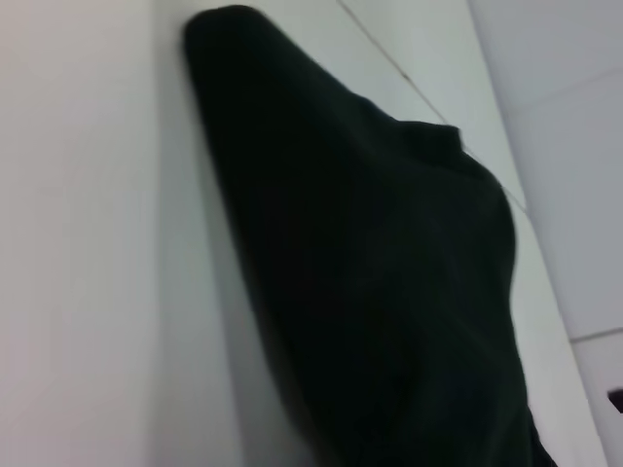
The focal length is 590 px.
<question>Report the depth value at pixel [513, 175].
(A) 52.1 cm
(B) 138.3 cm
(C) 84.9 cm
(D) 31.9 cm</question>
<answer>C</answer>
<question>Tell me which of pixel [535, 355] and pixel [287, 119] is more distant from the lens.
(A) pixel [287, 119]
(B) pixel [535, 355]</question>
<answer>B</answer>
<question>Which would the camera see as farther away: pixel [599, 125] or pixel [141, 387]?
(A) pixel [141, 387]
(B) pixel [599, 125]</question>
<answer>B</answer>
